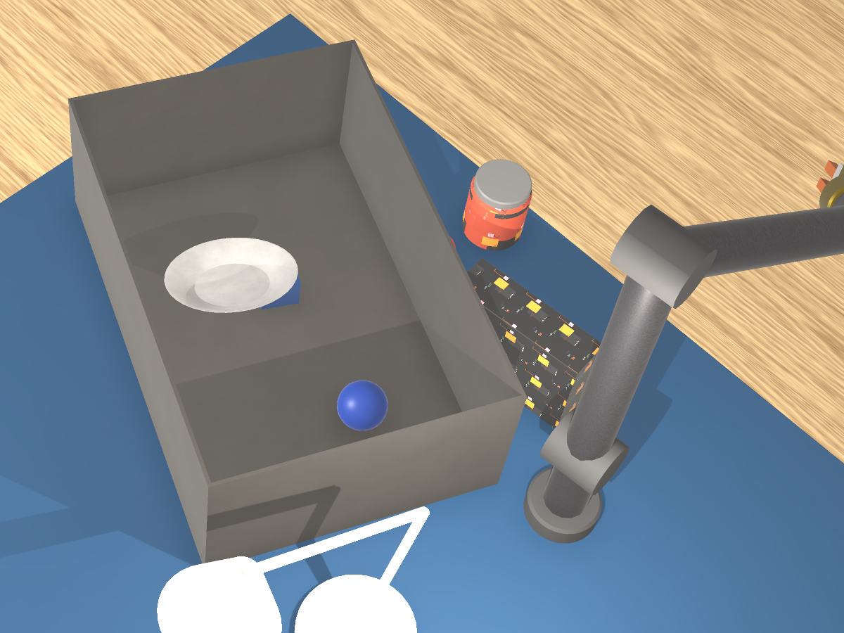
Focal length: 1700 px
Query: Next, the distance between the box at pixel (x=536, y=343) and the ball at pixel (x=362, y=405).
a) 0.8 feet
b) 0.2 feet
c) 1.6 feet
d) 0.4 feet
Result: a) 0.8 feet
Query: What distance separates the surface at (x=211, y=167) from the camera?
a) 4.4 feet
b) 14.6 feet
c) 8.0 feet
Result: c) 8.0 feet
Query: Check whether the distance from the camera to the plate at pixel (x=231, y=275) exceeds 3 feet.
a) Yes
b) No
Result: a) Yes
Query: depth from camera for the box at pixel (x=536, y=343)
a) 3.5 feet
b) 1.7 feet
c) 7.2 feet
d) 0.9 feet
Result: c) 7.2 feet
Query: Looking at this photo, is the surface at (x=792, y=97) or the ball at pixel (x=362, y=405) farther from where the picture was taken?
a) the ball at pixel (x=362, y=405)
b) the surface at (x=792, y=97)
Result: b) the surface at (x=792, y=97)
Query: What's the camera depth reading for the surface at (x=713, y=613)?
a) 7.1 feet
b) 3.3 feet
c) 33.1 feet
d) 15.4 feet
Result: a) 7.1 feet
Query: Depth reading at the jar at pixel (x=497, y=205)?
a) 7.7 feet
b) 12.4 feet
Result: a) 7.7 feet
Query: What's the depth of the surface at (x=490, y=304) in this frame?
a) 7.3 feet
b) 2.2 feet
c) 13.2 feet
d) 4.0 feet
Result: a) 7.3 feet
